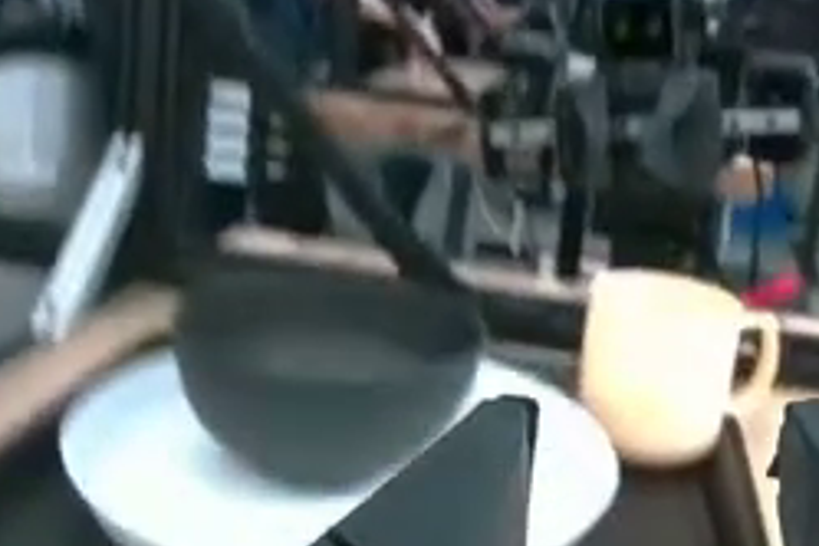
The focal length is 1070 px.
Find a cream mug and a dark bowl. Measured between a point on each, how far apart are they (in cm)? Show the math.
Cream mug: pixel (666, 327), depth ≈ 57.4 cm
Dark bowl: pixel (379, 343), depth ≈ 57.0 cm
Gap in the image plane ≈ 15.3 cm
Depth gap = 57.4 - 57.0 = 0.4 cm
Total distance = √(gap in the image plane² + depth gap²) = √(15.3² + 0.4²) = 15.3 cm
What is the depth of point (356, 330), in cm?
57.2
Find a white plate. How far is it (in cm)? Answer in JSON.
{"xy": [198, 514], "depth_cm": 46.7}
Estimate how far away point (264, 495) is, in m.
0.495
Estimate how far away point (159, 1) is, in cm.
73.6
